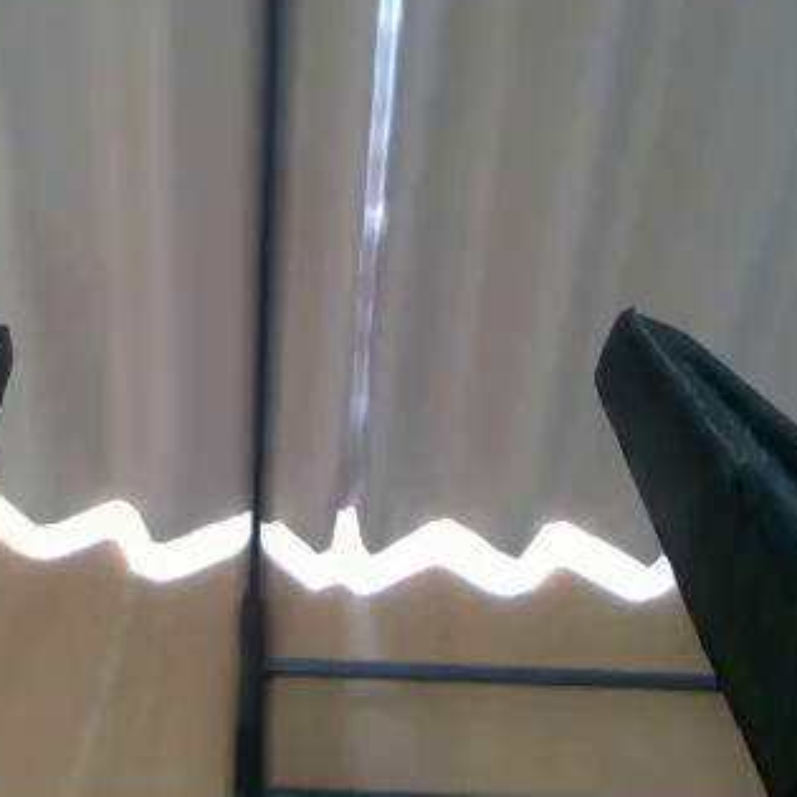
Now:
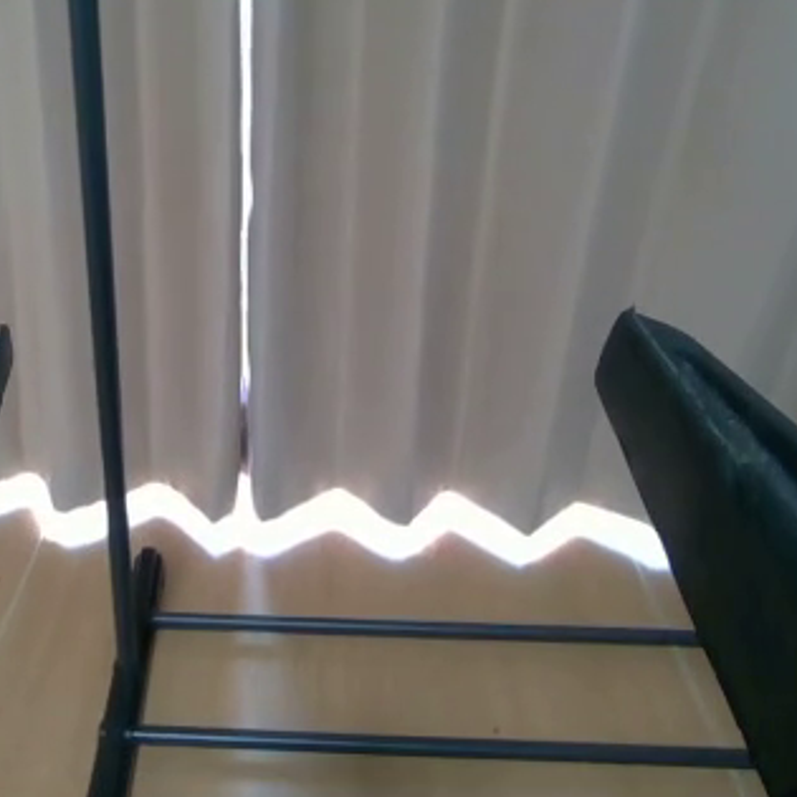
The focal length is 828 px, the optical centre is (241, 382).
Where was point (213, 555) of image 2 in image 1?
[313, 592]
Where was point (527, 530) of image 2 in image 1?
[648, 562]
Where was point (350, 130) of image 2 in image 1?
[489, 142]
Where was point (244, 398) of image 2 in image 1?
[355, 421]
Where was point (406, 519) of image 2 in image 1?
[517, 552]
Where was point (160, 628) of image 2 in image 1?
[276, 677]
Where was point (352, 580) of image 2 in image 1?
[465, 621]
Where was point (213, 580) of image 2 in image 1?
[318, 621]
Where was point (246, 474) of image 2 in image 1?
[351, 502]
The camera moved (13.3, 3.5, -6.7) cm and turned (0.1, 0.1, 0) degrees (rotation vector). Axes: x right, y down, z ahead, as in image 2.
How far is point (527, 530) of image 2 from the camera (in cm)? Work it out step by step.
Match in image 1: (648, 562)
Lens distortion: small
With the camera's turn undone = (648, 562) rotated by (-0.1, -0.1, 0) degrees = (646, 563)
Shift in x = 646 - 527 = 119 px
Pixels from centre = 646 - 241 = 405 px
Depth = (focal length * move right - pixels from centre * move ahead) / shift = (828 * 13.3 - 405 * (-6.7)) / 119 = (11012.4 - (-2713.5)) / 119 = 13725.9 / 119 = 115.3 cm
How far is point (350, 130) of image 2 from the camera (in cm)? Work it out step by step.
Match in image 1: (489, 142)
Lens distortion: small
With the camera's turn undone = (489, 142) rotated by (-0.1, -0.1, 0) degrees = (487, 144)
Shift in x = 487 - 350 = 137 px
Pixels from centre = 487 - 241 = 246 px
Depth = (focal length * move right - pixels from centre * move ahead) / shift = (828 * 13.3 - 246 * (-6.7)) / 137 = (11012.4 - (-1648.2)) / 137 = 12660.6 / 137 = 92.4 cm
